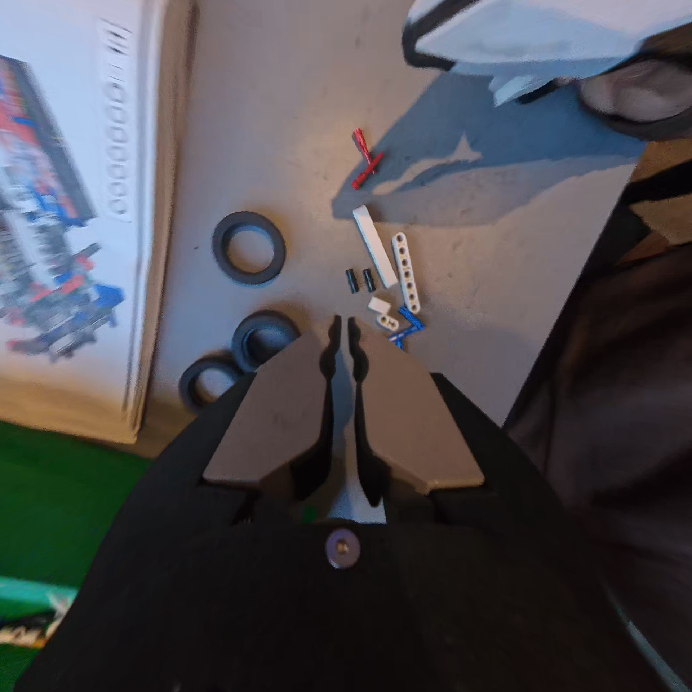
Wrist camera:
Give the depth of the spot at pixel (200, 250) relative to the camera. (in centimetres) Looks like 18 cm.
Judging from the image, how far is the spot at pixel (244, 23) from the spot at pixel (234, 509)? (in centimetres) That's roughly 23 cm.
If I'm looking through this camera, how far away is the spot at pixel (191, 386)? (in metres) Depth: 0.20 m.
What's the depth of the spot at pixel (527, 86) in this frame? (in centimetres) Estimated at 12 cm.
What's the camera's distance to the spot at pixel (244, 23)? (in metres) Estimated at 0.16 m.
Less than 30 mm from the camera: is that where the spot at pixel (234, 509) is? No.
